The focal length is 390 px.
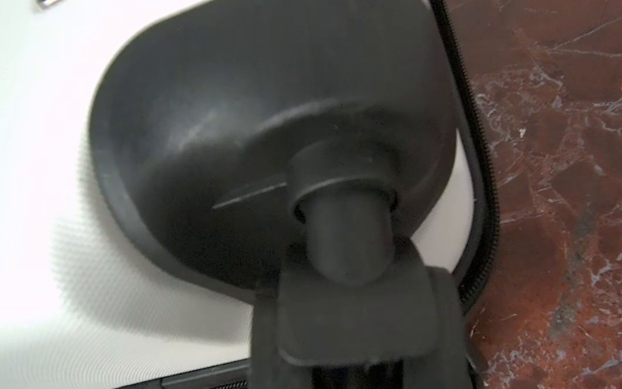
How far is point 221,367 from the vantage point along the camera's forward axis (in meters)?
0.16

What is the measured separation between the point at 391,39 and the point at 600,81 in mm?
255

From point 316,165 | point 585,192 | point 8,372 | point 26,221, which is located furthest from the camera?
point 585,192

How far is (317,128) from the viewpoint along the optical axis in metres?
0.07

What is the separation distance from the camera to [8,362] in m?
0.12

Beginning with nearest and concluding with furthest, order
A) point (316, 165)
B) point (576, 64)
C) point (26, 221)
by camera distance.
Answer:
point (316, 165), point (26, 221), point (576, 64)

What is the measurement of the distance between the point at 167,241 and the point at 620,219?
10.06 inches

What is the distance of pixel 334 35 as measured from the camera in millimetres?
76

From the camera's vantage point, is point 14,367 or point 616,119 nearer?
point 14,367

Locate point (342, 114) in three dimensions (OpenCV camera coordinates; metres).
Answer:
(0.006, -0.013, 0.071)

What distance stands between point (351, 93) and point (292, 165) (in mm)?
16

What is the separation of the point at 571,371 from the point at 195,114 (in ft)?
0.78

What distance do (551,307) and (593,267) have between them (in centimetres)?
3.3

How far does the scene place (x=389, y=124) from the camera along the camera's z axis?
74mm

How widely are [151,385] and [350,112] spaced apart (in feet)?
0.47

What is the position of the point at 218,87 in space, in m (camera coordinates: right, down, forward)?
(-0.016, -0.018, 0.076)

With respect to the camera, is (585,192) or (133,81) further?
(585,192)

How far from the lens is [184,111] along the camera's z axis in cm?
7.8

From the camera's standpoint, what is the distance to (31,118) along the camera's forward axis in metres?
0.11

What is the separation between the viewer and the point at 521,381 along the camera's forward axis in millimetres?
213

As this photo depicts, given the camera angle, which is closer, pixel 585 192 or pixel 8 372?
pixel 8 372

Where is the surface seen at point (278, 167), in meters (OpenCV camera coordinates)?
(-0.006, -0.005, 0.076)

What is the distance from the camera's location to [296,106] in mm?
71
